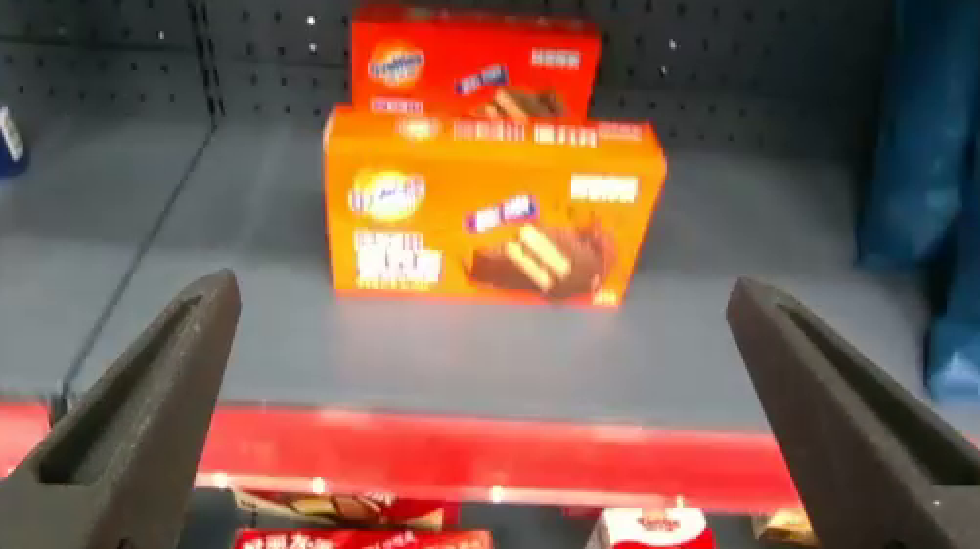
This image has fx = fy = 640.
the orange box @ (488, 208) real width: 10.4 cm
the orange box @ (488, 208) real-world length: 17.7 cm
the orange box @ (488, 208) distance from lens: 35.0 cm
